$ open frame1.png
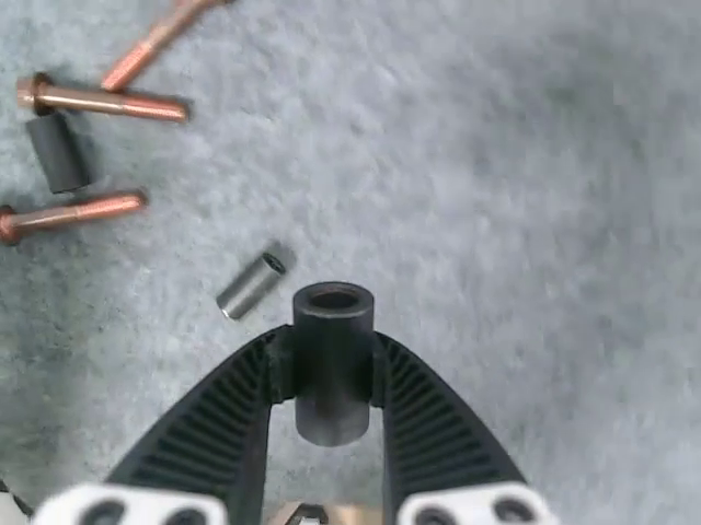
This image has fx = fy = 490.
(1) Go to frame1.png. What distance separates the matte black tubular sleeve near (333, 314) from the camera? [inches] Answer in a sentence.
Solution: Along the camera's viewing axis, the matte black tubular sleeve near (333, 314) is 4.3 inches out.
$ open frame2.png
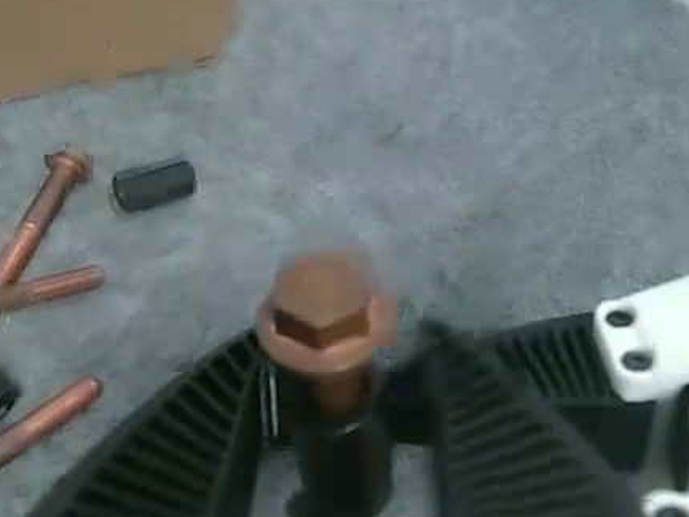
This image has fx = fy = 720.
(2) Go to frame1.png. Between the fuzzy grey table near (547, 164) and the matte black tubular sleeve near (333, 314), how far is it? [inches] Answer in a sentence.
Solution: The Euclidean distance from the matte black tubular sleeve near (333, 314) to the fuzzy grey table near (547, 164) measures 7.0 inches.
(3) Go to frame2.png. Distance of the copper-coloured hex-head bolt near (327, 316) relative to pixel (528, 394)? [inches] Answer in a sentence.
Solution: The direct distance between pixel (528, 394) and the copper-coloured hex-head bolt near (327, 316) works out to 1.2 inches.
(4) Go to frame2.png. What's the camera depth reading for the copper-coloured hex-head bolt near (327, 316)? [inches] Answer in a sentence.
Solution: The copper-coloured hex-head bolt near (327, 316) sits 4.1 inches from the camera.
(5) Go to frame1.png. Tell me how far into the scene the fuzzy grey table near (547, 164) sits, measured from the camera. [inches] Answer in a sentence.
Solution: The estimated depth of the fuzzy grey table near (547, 164) from the camera is 9.6 inches.
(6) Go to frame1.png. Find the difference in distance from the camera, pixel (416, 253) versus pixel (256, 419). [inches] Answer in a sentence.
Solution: The depth of pixel (416, 253) exceeds that of pixel (256, 419) by 6.2 inches.
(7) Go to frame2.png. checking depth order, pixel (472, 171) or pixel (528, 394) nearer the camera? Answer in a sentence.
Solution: For pixel (472, 171) versus pixel (528, 394), closer to the camera is pixel (528, 394).
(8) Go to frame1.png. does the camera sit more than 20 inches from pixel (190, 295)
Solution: no
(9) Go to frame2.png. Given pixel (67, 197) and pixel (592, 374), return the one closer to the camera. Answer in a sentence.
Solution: The nearer to the camera, of pixel (67, 197) and pixel (592, 374), is pixel (592, 374).
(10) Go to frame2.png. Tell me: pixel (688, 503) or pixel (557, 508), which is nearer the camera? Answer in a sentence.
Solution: Of pixel (688, 503) and pixel (557, 508), nearest the camera position is pixel (557, 508).
